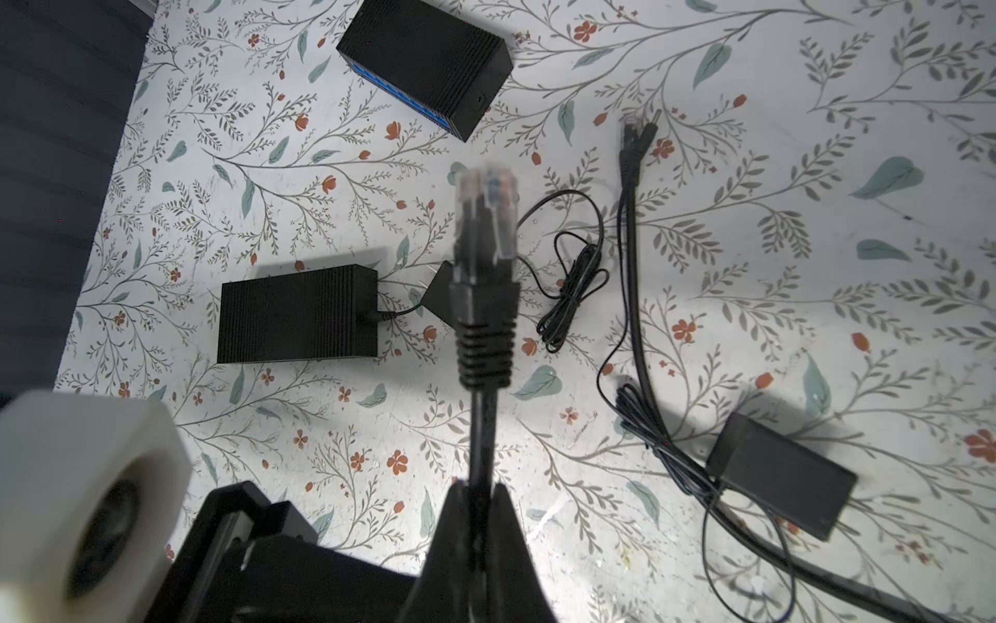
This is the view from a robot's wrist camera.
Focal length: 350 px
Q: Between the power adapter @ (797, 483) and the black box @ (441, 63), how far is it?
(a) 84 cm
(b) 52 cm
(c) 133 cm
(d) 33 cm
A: d
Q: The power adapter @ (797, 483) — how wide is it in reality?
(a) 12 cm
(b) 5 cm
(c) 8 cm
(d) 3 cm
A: d
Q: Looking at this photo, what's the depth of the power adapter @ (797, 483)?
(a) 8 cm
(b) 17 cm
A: b
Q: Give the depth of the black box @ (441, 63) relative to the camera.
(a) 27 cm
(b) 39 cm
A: a
